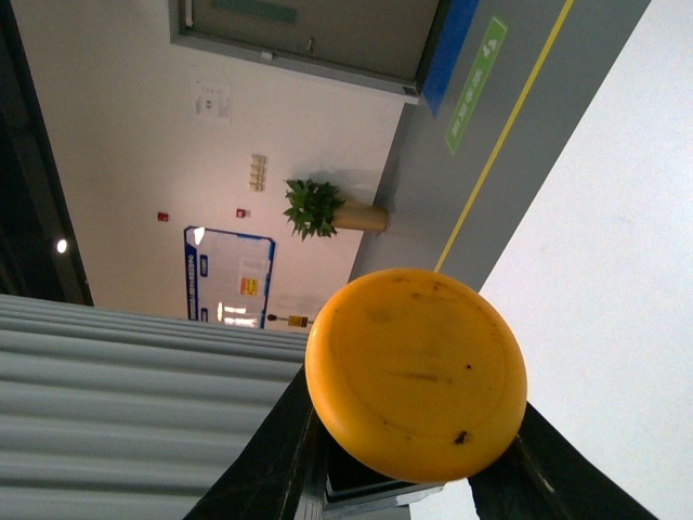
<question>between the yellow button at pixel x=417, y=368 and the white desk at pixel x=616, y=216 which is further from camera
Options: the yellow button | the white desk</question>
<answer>the white desk</answer>
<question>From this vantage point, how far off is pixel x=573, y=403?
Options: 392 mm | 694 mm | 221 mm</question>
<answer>392 mm</answer>
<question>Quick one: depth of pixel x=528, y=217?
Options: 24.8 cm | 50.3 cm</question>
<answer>50.3 cm</answer>
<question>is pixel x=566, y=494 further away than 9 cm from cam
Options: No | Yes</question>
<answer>No</answer>
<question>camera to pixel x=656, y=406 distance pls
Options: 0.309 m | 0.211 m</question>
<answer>0.309 m</answer>
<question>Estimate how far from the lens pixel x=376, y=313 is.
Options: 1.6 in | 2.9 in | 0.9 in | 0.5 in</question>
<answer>2.9 in</answer>
